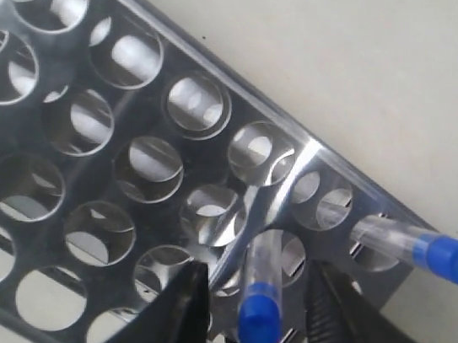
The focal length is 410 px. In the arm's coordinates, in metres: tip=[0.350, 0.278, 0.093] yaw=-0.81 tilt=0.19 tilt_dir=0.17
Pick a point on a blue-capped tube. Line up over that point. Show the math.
Blue-capped tube: at (261, 311)
Where the gripper would land: (260, 289)
Error right in the picture ≈ -0.001 m
Error up in the picture ≈ 0.000 m
Picture right, in the arm's axes = (cos(yaw), sin(yaw)) = (cos(-0.81), sin(-0.81)) = (0.689, -0.724)
Picture up, in the arm's axes = (-sin(yaw), cos(yaw)) = (0.724, 0.689)
Move = error right · picture right + error up · picture up = -0.001 · (0.689, -0.724) + 0.000 · (0.724, 0.689) = (-0.001, 0.001) m
Goal = tip + move = (0.350, 0.278) + (-0.001, 0.001) = (0.349, 0.279) m
Distance to move = √((-0.001)² + 0.001²) = 0.001 m
Already lined up (within 0.02 m)? 0.001 < 0.02, so yes
